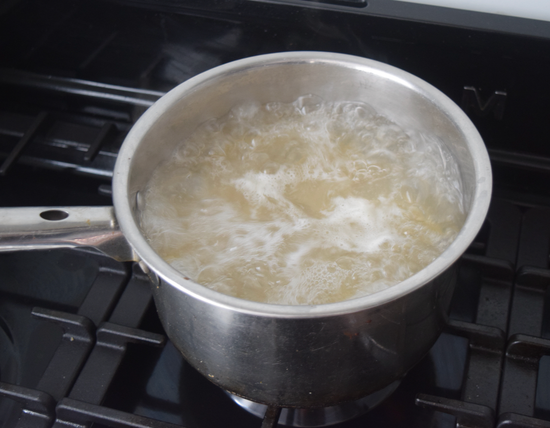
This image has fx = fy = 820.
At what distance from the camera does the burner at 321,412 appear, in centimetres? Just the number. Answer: 47.6
